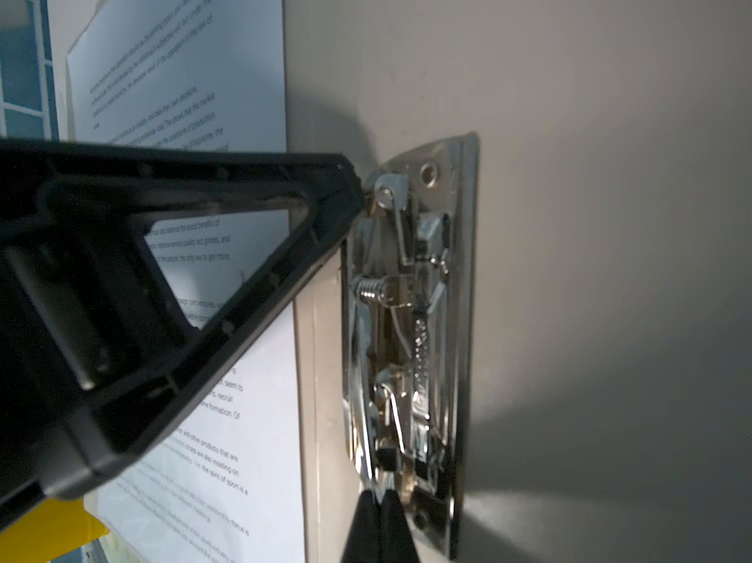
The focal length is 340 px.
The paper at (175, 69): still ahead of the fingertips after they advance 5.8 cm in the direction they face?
yes
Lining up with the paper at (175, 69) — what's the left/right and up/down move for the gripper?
9.0 cm to the left, 11.1 cm up
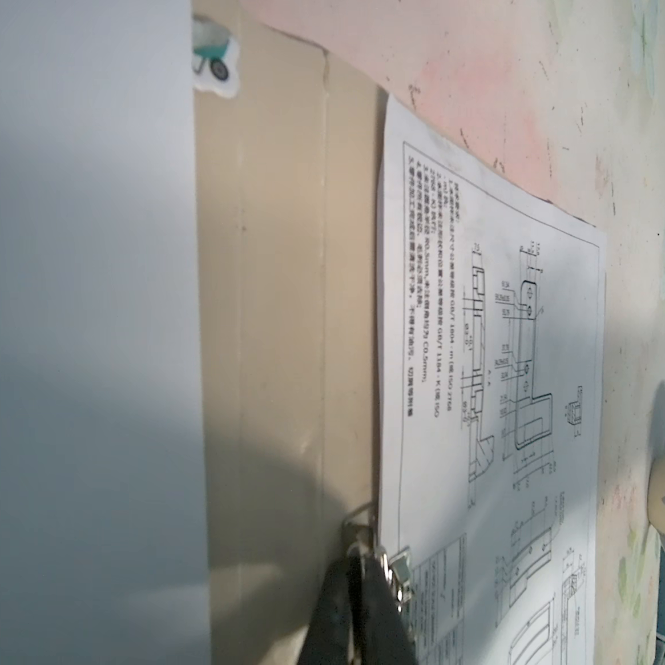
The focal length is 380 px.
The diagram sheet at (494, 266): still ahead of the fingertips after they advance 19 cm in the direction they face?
no
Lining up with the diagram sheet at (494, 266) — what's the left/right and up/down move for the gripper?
5.7 cm to the right, 4.8 cm up
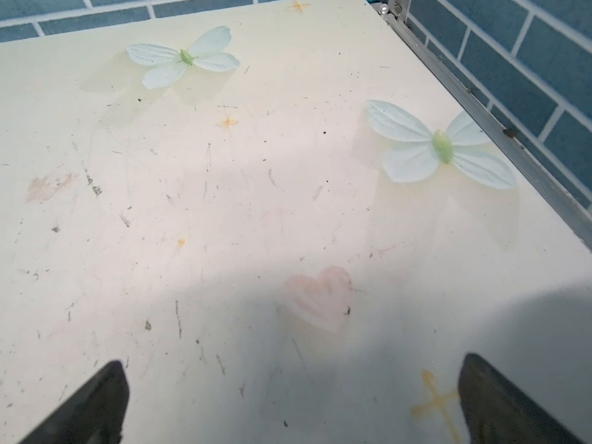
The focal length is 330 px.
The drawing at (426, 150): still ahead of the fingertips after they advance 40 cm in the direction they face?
no
